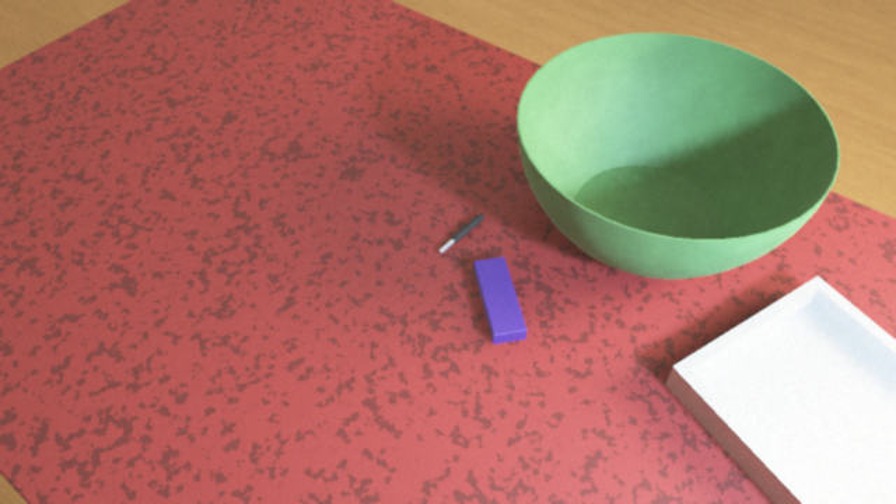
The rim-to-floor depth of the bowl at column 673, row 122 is 4 inches.
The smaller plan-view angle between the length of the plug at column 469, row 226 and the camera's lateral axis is 48°.
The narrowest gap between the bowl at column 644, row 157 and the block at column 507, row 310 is 2 inches.
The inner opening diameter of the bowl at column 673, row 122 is 10 inches.
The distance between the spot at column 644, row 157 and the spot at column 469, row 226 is 7 inches.
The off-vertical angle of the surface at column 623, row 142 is 41°.
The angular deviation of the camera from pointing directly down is 40°.
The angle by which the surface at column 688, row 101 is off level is 63°.
